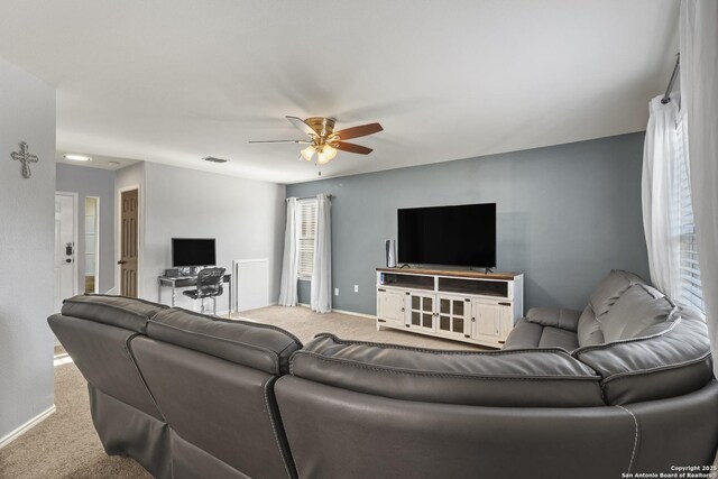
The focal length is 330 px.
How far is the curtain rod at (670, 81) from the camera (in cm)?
218.8
